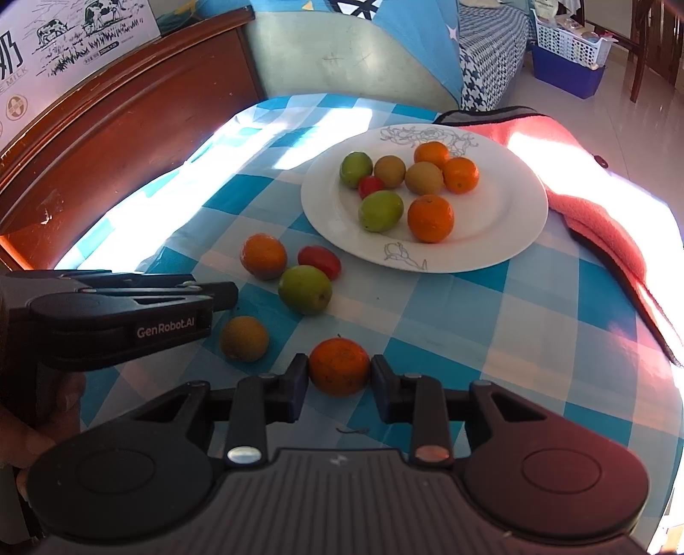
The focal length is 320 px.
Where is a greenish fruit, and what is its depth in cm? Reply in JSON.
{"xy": [305, 290], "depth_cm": 18.4}
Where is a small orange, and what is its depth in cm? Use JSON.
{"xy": [339, 367], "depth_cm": 13.1}
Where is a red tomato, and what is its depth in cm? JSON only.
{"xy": [319, 261], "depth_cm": 20.3}
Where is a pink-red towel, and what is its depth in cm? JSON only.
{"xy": [599, 205], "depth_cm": 17.7}
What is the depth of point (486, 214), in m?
0.218
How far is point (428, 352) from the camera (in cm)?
17.1
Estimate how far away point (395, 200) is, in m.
0.212
